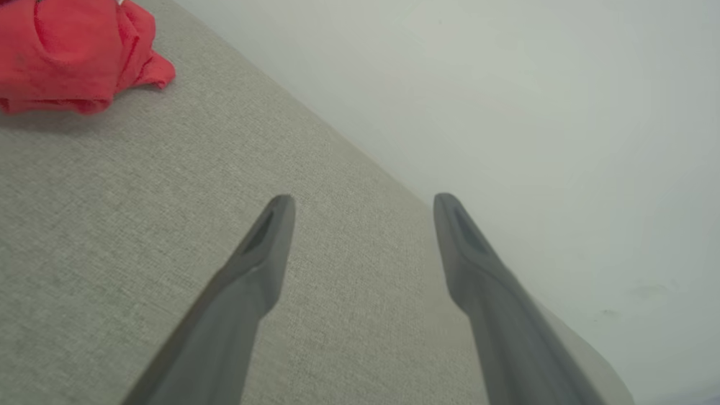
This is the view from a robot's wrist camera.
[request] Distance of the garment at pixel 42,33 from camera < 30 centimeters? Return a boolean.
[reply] true
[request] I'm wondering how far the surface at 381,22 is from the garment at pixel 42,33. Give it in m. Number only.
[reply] 0.439
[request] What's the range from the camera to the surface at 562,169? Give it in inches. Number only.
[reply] 23.9
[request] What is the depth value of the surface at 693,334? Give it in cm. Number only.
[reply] 77.8
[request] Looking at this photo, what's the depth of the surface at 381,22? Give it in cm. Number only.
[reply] 51.9
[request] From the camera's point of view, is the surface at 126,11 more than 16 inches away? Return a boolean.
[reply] false
